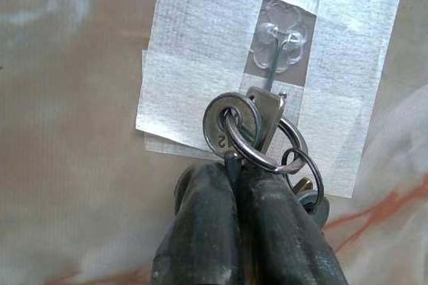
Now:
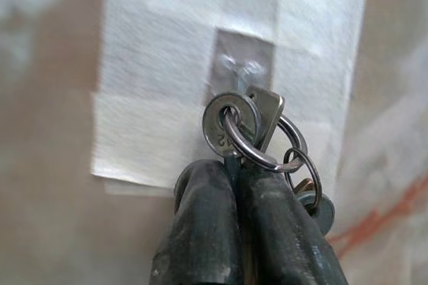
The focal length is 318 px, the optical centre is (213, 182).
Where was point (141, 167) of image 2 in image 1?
[181, 126]
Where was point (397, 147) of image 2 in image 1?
[422, 130]
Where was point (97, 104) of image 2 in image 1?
[146, 62]
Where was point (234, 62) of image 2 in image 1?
[277, 30]
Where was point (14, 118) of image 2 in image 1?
[67, 68]
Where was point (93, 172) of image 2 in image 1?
[136, 127]
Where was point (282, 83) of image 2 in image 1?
[318, 55]
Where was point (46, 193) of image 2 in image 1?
[90, 144]
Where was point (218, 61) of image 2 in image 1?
[262, 28]
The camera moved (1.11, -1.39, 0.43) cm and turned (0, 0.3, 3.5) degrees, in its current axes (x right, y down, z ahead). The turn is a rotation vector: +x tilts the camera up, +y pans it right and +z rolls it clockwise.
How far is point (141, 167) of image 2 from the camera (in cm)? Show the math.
Match in image 1: (181, 126)
Lens distortion: small
With the camera's turn undone = (181, 126) rotated by (0, -0.3, -3.5) degrees = (176, 128)
Disparity in y = 128 − 167 = -39 px
Pixels from centre = 128 − 182 = -54 px
Depth = (focal length × move down − pixels from centre × move ahead) ÷ disparity = (318 × (-1.39) − (-54) × 0.43) ÷ (-39) = (-442.02 − (-23.22)) ÷ (-39) = -418.8 ÷ (-39) = 10.7 cm
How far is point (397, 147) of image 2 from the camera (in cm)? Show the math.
Match in image 1: (422, 130)
Lens distortion: small
With the camera's turn undone = (422, 130) rotated by (0, -0.3, -3.5) degrees = (416, 118)
Disparity in y = 118 − 147 = -29 px
Pixels from centre = 118 − 182 = -64 px
Depth = (focal length × move down − pixels from centre × move ahead) ÷ disparity = (318 × (-1.39) − (-64) × 0.43) ÷ (-29) = (-442.02 − (-27.52)) ÷ (-29) = -414.5 ÷ (-29) = 14.3 cm
